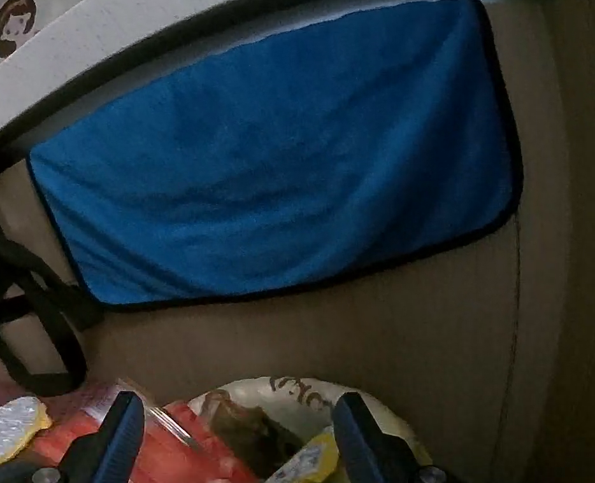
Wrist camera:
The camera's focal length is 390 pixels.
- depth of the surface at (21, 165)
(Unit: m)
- 0.285 m.
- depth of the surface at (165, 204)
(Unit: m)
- 0.270 m.
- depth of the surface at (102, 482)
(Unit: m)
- 0.068 m.
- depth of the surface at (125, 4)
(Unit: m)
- 0.204 m.
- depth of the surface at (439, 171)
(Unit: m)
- 0.236 m.
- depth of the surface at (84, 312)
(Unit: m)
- 0.309 m.
